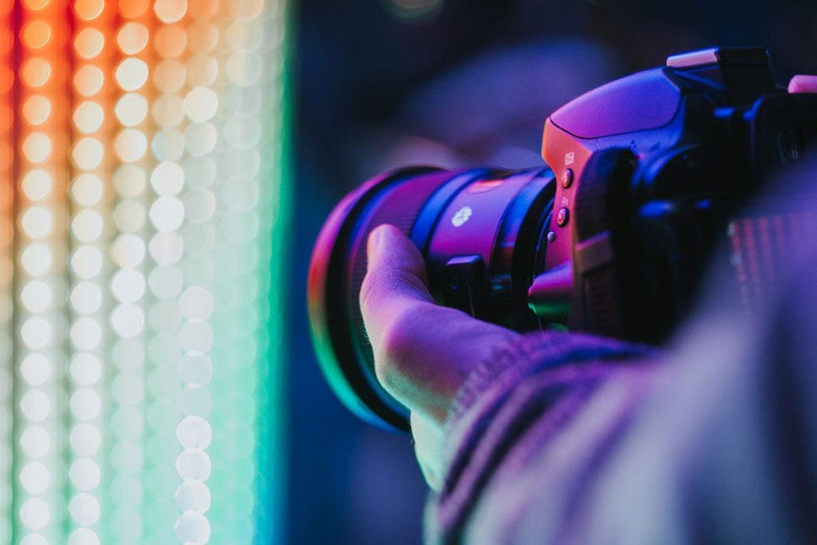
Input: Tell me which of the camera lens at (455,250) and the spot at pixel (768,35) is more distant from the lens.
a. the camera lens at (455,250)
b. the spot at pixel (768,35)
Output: b.
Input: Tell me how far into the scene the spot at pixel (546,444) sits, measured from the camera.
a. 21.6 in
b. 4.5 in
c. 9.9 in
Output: c.
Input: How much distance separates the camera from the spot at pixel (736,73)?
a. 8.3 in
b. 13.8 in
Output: b.
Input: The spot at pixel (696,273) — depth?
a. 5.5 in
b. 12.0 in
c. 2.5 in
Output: b.
